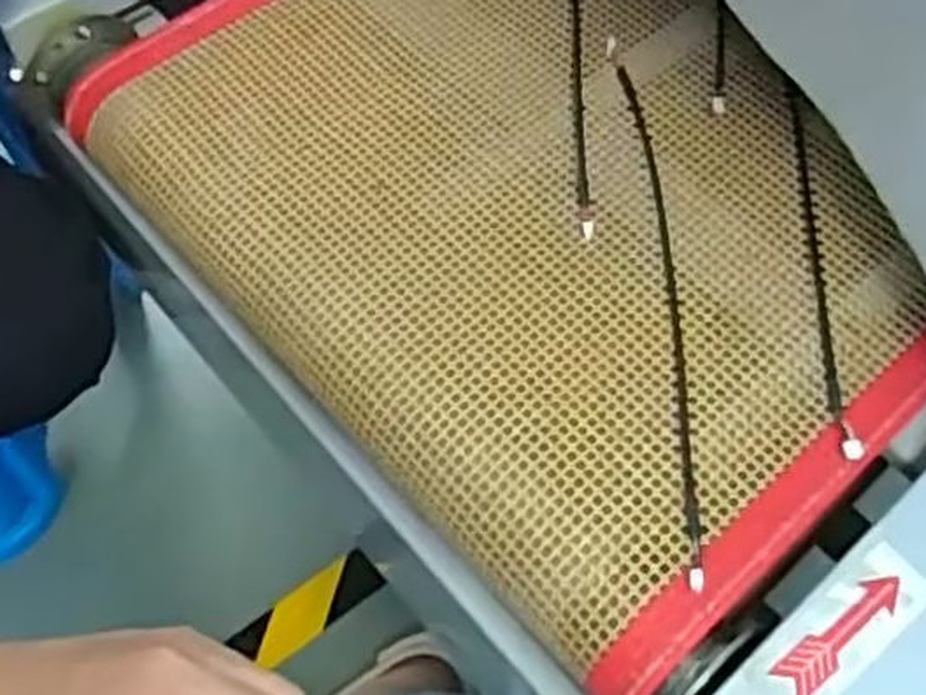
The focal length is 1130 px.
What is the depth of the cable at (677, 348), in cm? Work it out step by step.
Endpoints: (614, 40), (697, 592)
True size ≈ 24.5 cm
Size in pixels = sqrt((697 - 614)^2 + (592 - 40)^2) = 558 px
Depth = focal length * true size / size in pixels = 1130 * 24.5 / 558 = 49.6 cm
